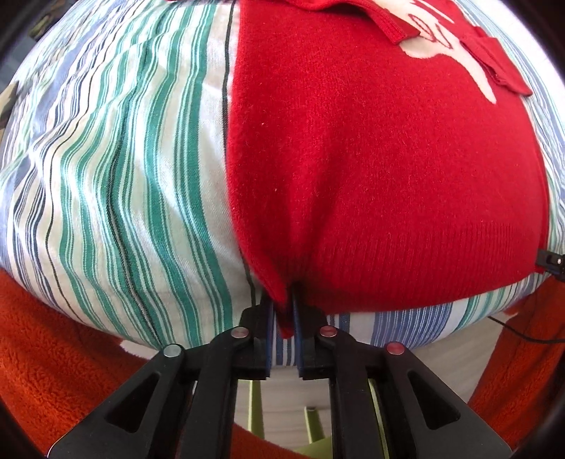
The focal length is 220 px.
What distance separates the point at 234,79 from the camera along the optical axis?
0.08m

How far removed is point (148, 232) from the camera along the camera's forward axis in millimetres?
85

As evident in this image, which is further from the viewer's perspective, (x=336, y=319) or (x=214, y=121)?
(x=336, y=319)

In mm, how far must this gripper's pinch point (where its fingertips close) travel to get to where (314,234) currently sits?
51

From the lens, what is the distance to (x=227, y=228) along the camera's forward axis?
89 mm

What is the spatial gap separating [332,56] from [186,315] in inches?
6.16

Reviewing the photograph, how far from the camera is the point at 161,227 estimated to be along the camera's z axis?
3.36 inches

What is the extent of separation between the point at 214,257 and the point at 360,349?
71mm

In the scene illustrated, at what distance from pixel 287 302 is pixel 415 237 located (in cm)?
7.0

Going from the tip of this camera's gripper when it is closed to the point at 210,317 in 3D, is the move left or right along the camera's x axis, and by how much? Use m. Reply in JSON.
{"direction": "left", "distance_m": 0.035}

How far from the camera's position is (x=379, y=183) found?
93 millimetres

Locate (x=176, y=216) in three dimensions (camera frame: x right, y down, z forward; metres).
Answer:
(-0.043, -0.007, 0.086)

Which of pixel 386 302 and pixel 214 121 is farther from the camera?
pixel 386 302

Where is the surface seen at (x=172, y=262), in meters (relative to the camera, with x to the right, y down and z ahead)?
(-0.049, 0.013, 0.090)

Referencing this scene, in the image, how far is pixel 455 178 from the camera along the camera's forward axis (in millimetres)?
91

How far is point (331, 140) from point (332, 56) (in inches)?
2.04

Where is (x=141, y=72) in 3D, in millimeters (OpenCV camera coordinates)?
(-86, -101, 88)

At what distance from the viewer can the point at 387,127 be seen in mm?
90

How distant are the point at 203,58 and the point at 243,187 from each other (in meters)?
0.08

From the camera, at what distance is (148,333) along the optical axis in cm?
10.2

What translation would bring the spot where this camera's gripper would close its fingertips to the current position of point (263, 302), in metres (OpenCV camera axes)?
(-0.007, -0.004, -0.033)

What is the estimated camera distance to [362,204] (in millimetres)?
94
